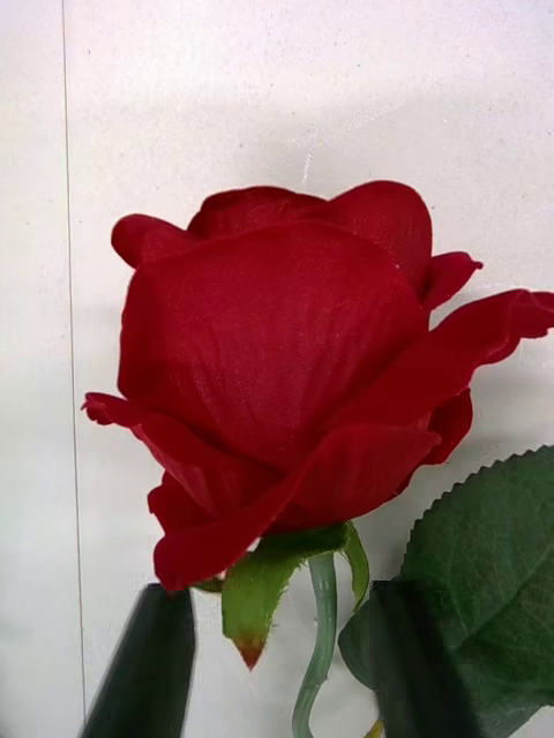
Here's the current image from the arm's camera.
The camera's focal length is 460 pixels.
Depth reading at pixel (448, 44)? 0.11 m
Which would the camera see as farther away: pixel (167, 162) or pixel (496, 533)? Pixel (167, 162)
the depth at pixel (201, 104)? 0.12 m
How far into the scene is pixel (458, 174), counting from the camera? 0.12 m
